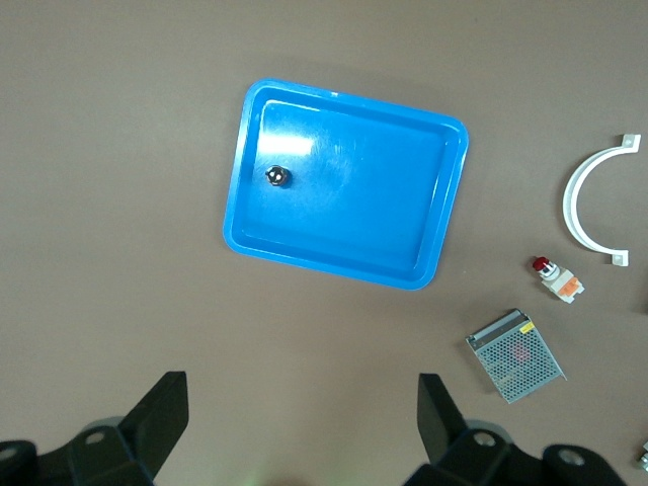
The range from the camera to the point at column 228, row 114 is 60.4 centimetres.
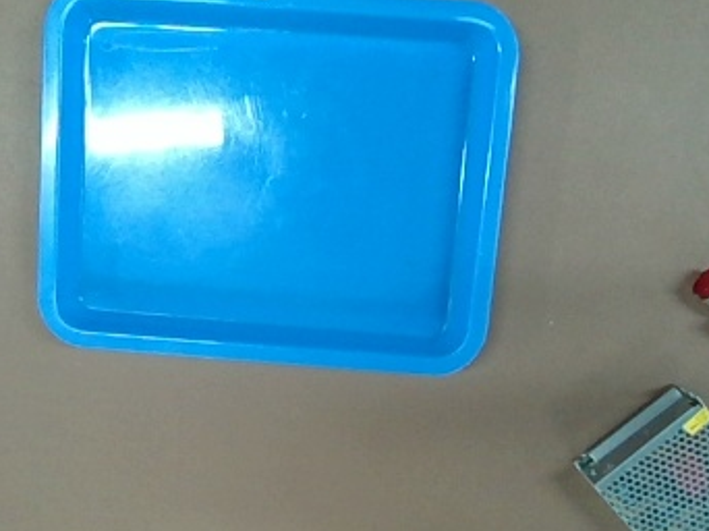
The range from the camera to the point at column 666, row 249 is 63.4 centimetres.
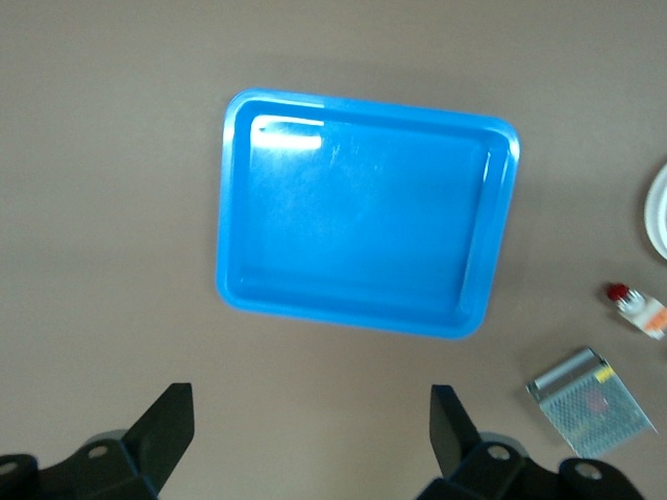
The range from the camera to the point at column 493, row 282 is 51.5 centimetres.
